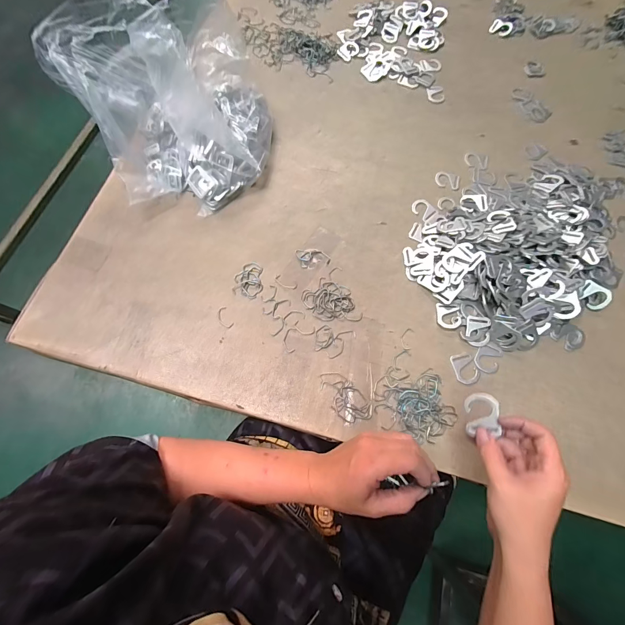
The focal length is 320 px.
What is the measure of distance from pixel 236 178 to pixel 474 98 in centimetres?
53.1

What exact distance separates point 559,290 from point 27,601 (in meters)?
0.577

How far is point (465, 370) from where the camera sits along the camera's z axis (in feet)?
1.518

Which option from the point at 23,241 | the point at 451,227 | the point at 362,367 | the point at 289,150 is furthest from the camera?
the point at 23,241

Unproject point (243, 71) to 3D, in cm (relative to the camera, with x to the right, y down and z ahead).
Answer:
(-11.2, -39.7, 52.7)

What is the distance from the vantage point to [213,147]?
1.750ft

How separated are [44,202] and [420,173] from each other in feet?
4.379

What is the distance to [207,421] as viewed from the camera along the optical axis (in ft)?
3.963

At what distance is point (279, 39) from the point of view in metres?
0.715

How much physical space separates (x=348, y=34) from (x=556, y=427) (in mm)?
870

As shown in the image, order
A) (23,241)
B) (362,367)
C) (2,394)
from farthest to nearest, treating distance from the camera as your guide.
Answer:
(2,394) → (23,241) → (362,367)

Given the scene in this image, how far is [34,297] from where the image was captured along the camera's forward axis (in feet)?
1.662

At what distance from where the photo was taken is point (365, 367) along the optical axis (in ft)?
1.520

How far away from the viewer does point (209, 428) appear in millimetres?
1202

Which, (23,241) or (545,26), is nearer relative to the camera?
(545,26)

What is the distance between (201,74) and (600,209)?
2.364 ft

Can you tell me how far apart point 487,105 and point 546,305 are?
1.538 ft

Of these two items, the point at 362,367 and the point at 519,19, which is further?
the point at 519,19

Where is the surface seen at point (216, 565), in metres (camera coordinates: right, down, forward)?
(-0.072, 0.190, 0.242)

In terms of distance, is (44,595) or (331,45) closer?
(44,595)

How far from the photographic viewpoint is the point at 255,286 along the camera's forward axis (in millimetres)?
505

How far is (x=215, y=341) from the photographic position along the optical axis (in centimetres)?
47.6

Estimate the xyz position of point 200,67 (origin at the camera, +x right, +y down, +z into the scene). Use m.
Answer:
(-0.188, -0.411, 0.538)
